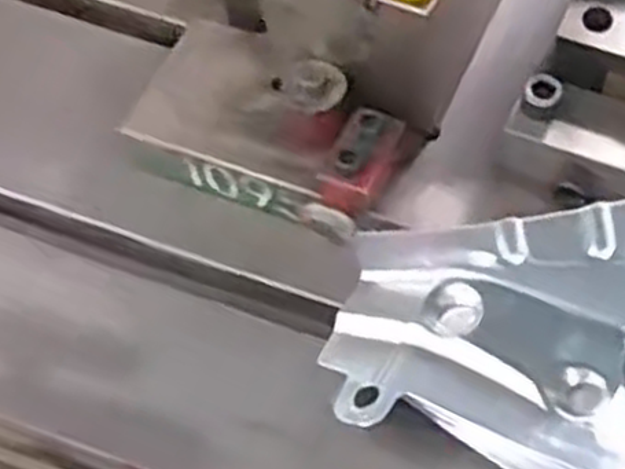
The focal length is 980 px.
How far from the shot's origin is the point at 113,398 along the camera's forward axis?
613 millimetres

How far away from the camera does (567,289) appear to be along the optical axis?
55.1cm

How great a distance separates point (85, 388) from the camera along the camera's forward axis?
24.08 inches

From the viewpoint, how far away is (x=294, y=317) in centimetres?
69.0

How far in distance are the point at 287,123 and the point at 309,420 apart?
0.198 m

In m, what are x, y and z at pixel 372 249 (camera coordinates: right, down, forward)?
(0.038, 0.010, 0.590)

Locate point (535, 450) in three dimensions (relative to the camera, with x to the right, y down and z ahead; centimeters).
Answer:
(11.8, 11.5, 50.4)

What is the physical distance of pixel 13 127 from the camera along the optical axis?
28.52 inches

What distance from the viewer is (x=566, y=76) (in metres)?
0.599

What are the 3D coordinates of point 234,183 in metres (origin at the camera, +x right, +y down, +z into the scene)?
(-0.046, -0.031, 0.667)

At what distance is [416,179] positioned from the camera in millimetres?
623

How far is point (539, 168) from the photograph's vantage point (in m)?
0.598

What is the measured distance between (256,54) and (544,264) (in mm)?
256

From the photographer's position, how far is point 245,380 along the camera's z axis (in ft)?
2.032
